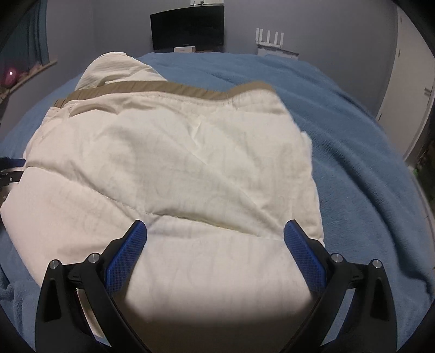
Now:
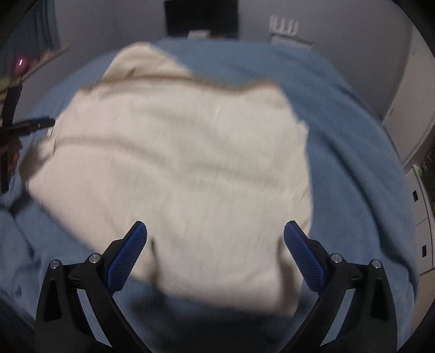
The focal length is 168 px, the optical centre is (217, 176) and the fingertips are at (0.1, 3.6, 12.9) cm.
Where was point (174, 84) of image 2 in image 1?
[148, 94]
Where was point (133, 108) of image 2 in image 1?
[105, 121]
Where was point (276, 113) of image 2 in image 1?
[271, 120]
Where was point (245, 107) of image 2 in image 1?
[233, 114]
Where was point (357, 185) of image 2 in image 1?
[365, 193]
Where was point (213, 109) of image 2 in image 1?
[195, 118]
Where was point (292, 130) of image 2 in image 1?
[291, 138]
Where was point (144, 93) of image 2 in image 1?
[116, 105]
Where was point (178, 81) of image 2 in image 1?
[151, 91]
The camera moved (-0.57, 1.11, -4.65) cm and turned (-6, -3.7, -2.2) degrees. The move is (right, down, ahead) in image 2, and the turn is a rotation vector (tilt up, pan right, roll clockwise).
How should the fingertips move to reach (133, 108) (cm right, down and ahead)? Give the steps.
In image 1: (105, 121)
Lens distortion: too large to triangulate
Depth ~ 22.4 cm
Right of the camera ~ -13.3 cm
Down from the camera ~ -10.7 cm
Offset = (right, down, depth) - fingertips = (-13.3, -10.7, 22.4) - (0.1, 3.6, 12.9) = (-13.4, -14.3, 9.5) cm
Would the fingertips close on that exact spot? no
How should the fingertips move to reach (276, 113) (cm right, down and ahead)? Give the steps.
In image 1: (271, 120)
Lens distortion: too large to triangulate
Depth ~ 21.1 cm
Right of the camera ~ 8.2 cm
Down from the camera ~ -8.7 cm
Offset = (right, down, depth) - fingertips = (8.2, -8.7, 21.1) - (0.1, 3.6, 12.9) = (8.1, -12.3, 8.2) cm
Would the fingertips close on that exact spot? no
